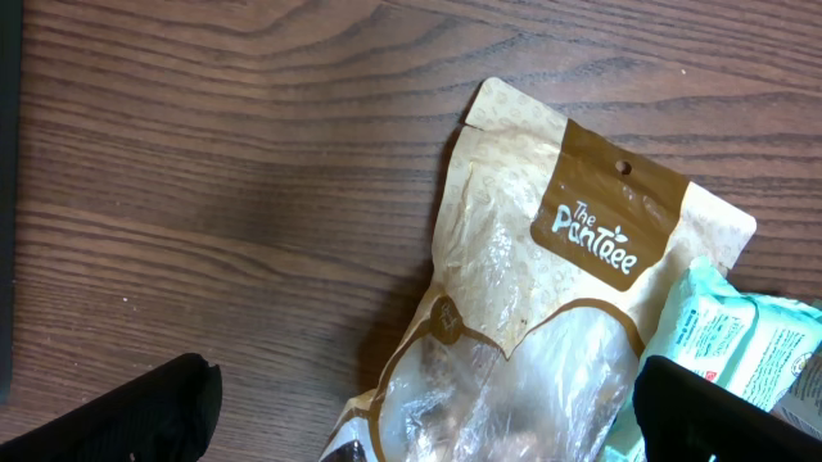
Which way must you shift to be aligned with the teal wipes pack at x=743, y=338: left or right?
Right
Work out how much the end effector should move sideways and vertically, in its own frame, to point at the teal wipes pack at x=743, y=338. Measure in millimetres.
146 millimetres to the right; 50 millimetres down
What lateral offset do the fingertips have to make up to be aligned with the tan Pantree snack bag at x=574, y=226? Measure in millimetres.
71 millimetres to the right
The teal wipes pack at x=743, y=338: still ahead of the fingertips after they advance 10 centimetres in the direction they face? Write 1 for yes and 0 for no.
0
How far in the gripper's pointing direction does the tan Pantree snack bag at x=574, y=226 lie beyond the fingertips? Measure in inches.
3.7 inches
